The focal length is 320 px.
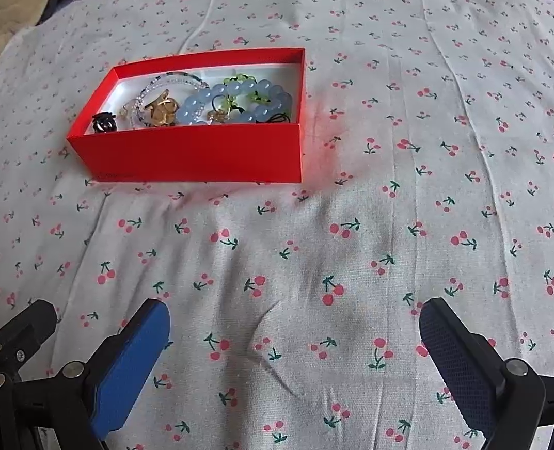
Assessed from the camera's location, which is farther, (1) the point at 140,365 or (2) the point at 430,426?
(2) the point at 430,426

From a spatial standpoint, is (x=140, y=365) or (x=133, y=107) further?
(x=133, y=107)

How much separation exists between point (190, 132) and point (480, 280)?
0.674ft

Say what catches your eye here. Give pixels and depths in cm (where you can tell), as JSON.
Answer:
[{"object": "dark ring", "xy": [103, 121]}, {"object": "red open box", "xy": [199, 158], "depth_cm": 20.9}, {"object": "pale blue bead bracelet", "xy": [234, 103]}]

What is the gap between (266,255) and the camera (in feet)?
0.646

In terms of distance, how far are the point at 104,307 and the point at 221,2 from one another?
1.366 feet

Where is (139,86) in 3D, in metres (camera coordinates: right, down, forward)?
(-0.125, -0.122, 0.247)

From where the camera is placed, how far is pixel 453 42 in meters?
0.297

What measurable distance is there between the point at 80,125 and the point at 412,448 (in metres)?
0.311

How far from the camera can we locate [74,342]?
0.172 meters

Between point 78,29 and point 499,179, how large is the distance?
659mm

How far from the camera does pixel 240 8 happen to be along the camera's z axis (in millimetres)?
360

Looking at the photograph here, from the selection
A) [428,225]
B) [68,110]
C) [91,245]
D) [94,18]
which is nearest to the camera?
[428,225]

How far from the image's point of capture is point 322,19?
328 mm

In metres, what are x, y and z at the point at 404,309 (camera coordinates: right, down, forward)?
(0.072, 0.049, 0.166)

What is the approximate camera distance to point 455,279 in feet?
0.558

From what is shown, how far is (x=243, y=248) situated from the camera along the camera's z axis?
0.202m

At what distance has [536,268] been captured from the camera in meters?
0.162
